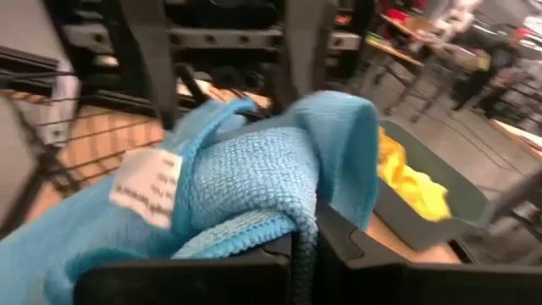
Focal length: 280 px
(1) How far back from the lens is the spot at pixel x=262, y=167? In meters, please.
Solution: Roughly 0.080 meters from the viewpoint.
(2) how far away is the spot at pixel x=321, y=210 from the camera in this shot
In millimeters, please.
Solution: Close to 85 millimeters.
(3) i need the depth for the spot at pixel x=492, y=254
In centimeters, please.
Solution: That's 216.6 centimeters.
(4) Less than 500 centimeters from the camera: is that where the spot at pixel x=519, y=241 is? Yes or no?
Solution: Yes
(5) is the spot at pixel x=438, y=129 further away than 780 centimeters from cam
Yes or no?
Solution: No
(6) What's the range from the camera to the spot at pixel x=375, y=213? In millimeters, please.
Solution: 547 millimeters.
